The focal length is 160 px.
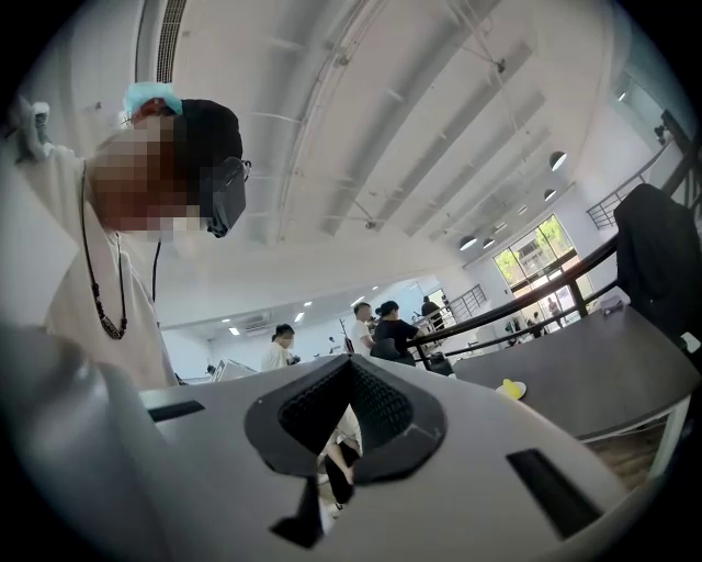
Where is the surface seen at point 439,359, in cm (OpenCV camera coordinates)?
(36.2, 33.9, 60.0)

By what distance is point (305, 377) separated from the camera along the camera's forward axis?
8.4 centimetres

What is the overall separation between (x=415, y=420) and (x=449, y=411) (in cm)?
1.5

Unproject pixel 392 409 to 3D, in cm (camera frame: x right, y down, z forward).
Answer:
(2.0, 6.7, 7.0)

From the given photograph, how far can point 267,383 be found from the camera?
7.4 cm

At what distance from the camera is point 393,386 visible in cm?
7.3

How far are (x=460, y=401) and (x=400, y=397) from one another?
0.03 metres

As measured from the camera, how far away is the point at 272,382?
75mm

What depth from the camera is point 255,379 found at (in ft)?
0.25

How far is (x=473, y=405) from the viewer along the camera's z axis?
5.0cm

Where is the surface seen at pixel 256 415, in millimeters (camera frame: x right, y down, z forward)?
(-39, 56, 50)

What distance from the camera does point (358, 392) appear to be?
0.10 metres

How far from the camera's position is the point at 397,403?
6.7 centimetres

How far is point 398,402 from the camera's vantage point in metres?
0.07
